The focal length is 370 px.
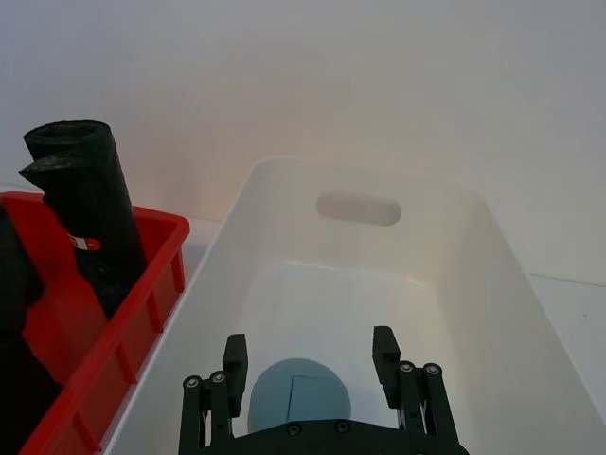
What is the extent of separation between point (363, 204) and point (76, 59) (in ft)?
0.994

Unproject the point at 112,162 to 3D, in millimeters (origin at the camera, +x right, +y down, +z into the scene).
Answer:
(-119, -41, 234)

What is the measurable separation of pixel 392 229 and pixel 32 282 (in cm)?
31.7

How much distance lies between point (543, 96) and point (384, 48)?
0.136m

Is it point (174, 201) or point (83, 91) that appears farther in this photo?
point (174, 201)

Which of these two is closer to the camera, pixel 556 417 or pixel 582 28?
pixel 556 417

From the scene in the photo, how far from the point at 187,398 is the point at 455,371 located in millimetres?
225

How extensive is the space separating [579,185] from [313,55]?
0.890ft

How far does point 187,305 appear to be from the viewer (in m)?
0.190

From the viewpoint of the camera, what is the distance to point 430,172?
361 mm

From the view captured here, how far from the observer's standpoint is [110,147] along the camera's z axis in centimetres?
22.9

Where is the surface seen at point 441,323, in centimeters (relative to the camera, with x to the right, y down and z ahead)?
(12.1, 8.3, 32.1)

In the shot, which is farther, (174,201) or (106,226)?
(174,201)

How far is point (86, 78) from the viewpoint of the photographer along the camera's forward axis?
36.0 cm

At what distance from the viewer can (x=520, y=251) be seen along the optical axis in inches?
15.70

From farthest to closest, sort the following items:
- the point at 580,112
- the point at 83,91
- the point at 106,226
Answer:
the point at 83,91
the point at 580,112
the point at 106,226

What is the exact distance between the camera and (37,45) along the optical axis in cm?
34.7

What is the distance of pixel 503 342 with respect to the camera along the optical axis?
0.772ft

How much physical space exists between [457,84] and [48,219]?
37.9 centimetres

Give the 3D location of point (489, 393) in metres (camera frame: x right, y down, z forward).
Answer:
(0.122, 0.108, 0.240)

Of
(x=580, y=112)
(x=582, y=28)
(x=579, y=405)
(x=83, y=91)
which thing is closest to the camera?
(x=579, y=405)

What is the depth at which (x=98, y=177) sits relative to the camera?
8.97 inches

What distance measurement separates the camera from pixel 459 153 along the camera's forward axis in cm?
34.5
